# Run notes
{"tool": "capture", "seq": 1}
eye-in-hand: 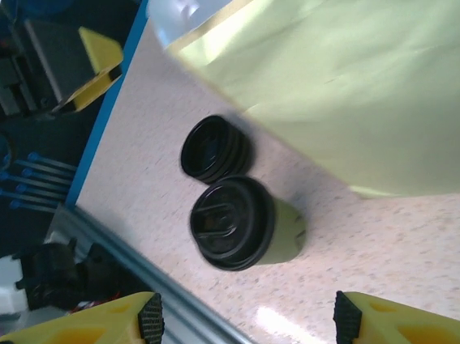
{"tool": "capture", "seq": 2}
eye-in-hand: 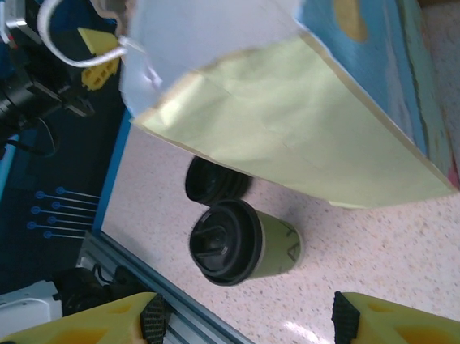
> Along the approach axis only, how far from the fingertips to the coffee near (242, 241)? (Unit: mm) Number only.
175
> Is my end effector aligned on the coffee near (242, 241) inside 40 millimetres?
Nope
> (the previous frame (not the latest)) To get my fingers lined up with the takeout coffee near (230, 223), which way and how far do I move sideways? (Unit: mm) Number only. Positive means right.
-13
